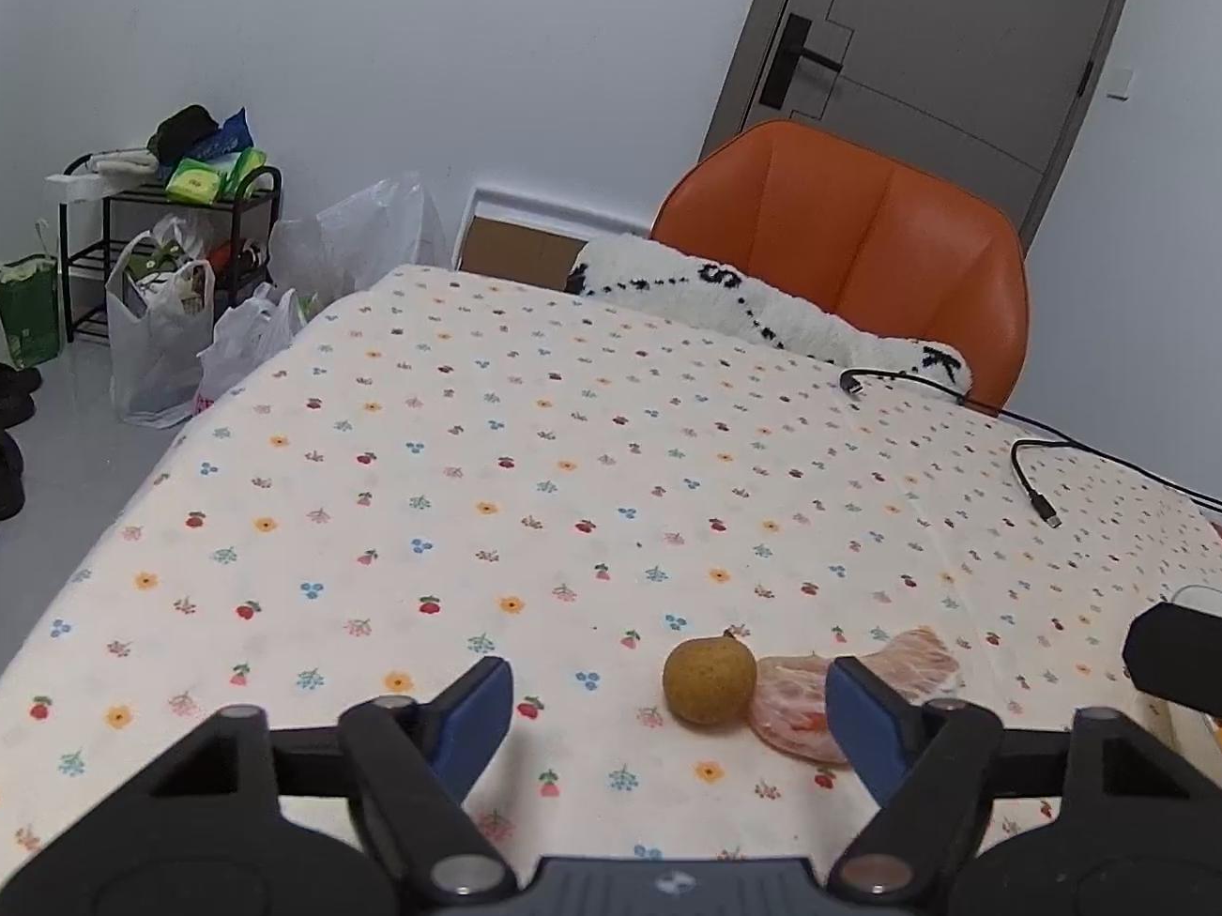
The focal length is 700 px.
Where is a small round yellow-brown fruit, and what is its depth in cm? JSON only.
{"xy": [708, 675], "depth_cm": 18.5}
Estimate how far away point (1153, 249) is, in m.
1.124
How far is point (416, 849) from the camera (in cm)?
6.3
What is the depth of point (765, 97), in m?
1.371
